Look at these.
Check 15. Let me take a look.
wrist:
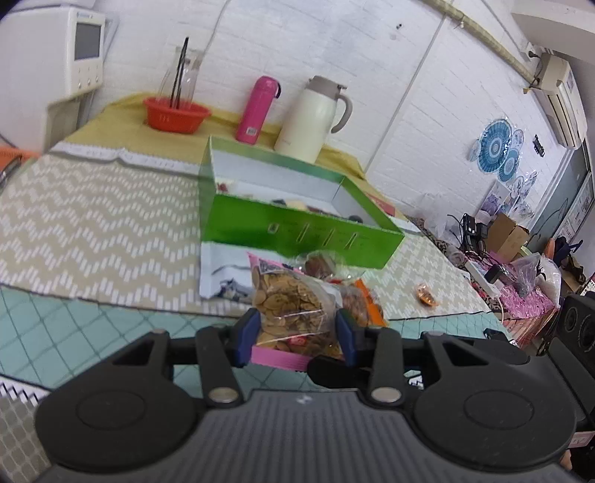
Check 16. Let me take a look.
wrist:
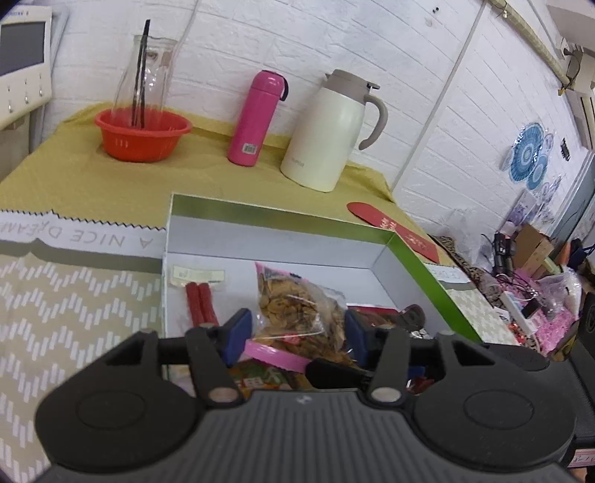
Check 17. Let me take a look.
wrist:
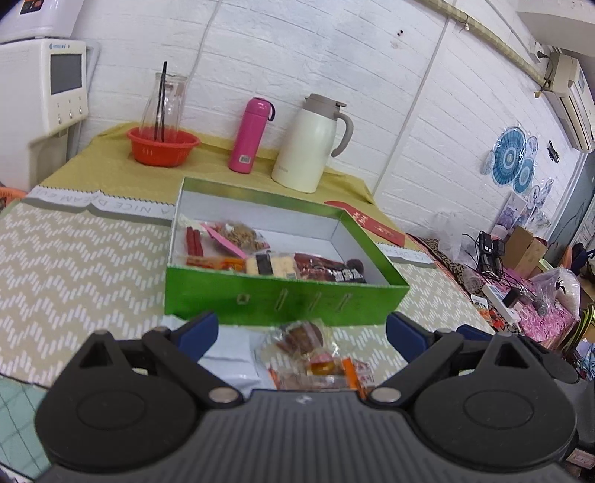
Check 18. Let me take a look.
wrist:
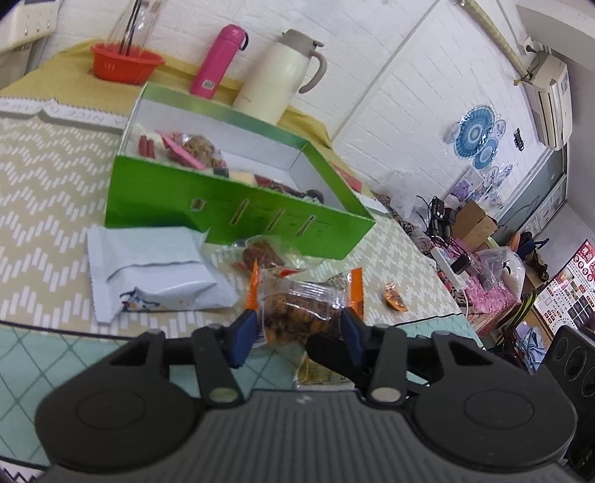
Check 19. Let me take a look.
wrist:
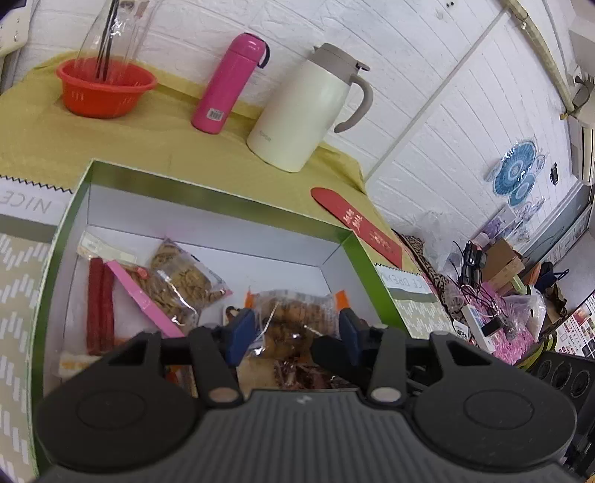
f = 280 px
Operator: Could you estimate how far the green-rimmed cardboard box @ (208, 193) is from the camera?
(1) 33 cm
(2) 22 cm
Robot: 2
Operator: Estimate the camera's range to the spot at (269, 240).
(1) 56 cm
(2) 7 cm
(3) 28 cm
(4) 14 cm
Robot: 3
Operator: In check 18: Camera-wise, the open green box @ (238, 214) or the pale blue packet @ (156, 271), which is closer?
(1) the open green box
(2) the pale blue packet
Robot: 2
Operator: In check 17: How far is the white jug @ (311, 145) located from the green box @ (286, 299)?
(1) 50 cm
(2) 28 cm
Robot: 1
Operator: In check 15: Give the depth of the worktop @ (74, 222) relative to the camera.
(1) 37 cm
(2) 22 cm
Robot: 2
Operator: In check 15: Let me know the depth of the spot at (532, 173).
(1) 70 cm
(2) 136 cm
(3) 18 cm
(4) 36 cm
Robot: 2
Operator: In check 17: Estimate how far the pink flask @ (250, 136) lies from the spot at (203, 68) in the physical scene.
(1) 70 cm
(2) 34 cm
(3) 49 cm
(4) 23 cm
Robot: 4
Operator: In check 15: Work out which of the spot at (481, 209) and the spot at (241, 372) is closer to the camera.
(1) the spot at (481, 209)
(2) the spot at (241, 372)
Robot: 2
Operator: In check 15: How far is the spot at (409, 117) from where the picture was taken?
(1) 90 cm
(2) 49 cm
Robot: 1
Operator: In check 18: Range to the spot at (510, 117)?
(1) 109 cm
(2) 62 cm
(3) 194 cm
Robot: 1
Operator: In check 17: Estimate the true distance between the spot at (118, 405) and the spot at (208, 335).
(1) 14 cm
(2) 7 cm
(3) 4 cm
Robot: 2
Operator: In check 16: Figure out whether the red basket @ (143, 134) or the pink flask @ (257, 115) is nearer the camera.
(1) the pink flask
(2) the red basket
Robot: 2
